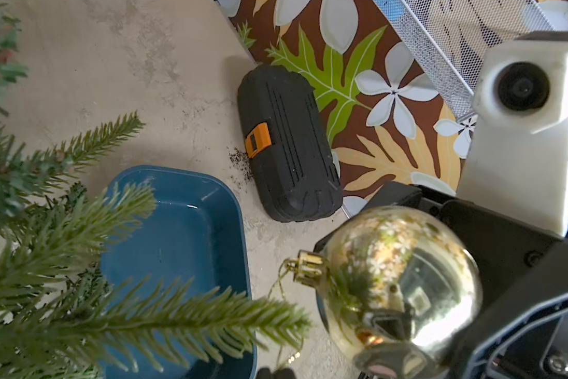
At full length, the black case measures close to 24.9 centimeters.
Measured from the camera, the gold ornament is 11.0 centimeters away.
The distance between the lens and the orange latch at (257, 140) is 55.0 centimeters.
